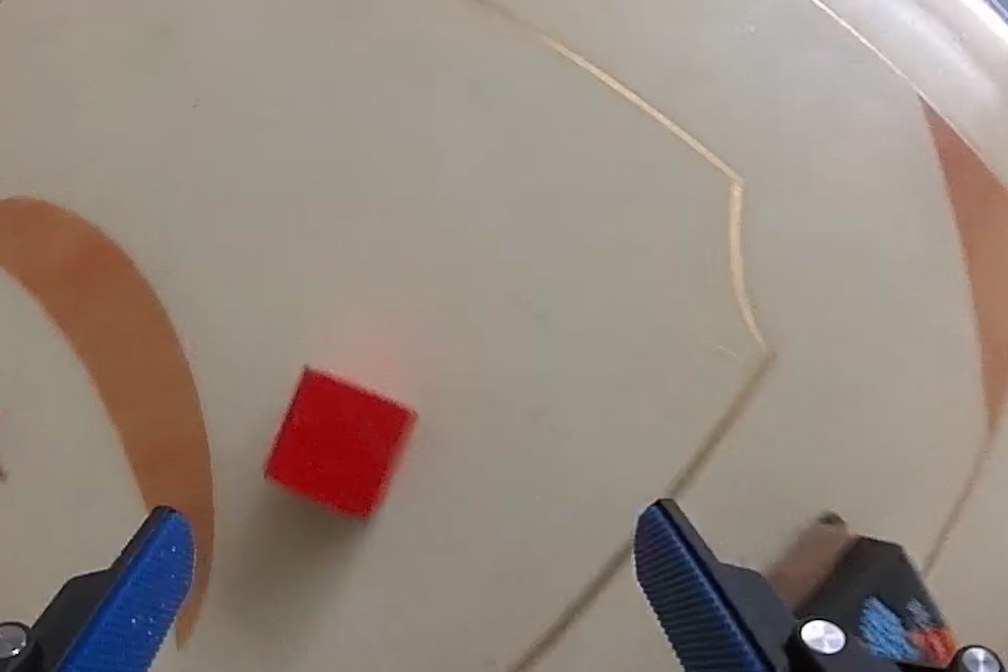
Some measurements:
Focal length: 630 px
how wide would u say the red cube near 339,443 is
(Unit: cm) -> From the image, the width of the red cube near 339,443 is estimated at 3.0 cm.
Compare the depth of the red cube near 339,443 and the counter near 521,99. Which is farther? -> In terms of distance to the camera, between the red cube near 339,443 and the counter near 521,99 the larger belongs to the counter.
